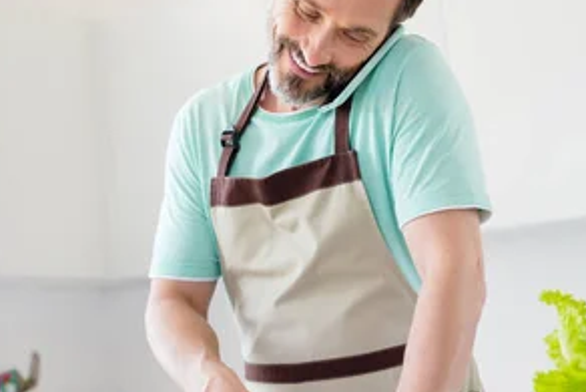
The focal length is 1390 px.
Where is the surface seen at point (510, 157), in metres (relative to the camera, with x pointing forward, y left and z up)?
(3.87, -0.60, 0.11)

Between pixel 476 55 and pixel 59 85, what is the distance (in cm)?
135

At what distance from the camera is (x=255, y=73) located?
2.32 metres

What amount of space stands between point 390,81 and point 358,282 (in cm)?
32

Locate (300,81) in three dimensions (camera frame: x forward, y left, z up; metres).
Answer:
(2.17, -0.01, 0.18)

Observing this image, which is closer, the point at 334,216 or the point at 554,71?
the point at 334,216

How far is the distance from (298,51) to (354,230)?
0.30 metres

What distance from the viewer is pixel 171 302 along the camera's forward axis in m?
2.27

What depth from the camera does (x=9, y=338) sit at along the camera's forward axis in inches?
174

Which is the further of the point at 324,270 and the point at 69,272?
the point at 69,272

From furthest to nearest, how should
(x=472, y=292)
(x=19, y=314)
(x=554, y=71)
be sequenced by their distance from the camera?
(x=19, y=314) → (x=554, y=71) → (x=472, y=292)

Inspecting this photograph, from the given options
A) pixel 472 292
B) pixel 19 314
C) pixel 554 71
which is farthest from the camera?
pixel 19 314

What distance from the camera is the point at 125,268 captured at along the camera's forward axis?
14.9 ft

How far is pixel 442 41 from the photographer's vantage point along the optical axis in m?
3.97

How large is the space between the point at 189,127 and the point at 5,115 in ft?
6.37

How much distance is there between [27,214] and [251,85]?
2.07m

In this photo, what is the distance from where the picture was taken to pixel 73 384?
4683mm

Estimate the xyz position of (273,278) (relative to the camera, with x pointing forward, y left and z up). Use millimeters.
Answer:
(2258, 31, -133)

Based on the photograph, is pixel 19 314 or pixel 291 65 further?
pixel 19 314

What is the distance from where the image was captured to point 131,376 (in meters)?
4.86

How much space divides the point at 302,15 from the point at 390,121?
21 centimetres

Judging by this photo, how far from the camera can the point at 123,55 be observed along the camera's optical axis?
180 inches

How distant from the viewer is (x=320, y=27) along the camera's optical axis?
2.11 meters
